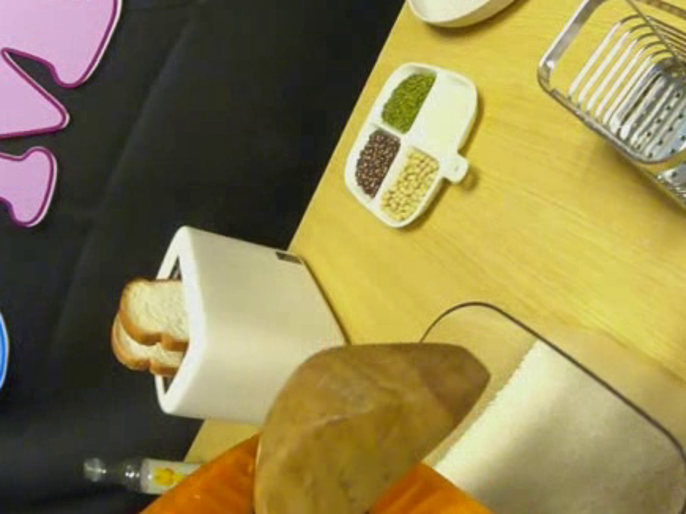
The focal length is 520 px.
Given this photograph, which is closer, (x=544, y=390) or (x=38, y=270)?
(x=544, y=390)

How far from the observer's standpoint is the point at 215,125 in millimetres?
637

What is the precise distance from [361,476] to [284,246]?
2.174ft

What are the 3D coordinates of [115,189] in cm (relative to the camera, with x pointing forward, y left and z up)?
(61.6, 29.9, 9.6)

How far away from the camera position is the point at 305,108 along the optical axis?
67.5cm

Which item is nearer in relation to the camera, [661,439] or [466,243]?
[661,439]

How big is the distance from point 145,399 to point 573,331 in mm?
700

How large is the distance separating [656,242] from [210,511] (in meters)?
0.28

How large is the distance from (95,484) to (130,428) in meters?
0.16

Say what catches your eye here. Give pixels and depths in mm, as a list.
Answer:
- wooden spoon (357, 443): 86 mm
- divided bean dish (413, 142): 459 mm

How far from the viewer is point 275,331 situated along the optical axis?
1.380 feet

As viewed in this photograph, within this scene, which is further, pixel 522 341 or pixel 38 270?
pixel 38 270

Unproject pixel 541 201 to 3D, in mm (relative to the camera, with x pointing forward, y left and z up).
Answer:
(340, -143, 42)

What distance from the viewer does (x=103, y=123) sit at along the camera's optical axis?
0.58 meters

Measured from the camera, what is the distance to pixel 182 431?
809mm

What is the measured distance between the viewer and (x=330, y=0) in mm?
628

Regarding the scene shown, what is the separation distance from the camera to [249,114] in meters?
0.65

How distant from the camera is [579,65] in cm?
31.8
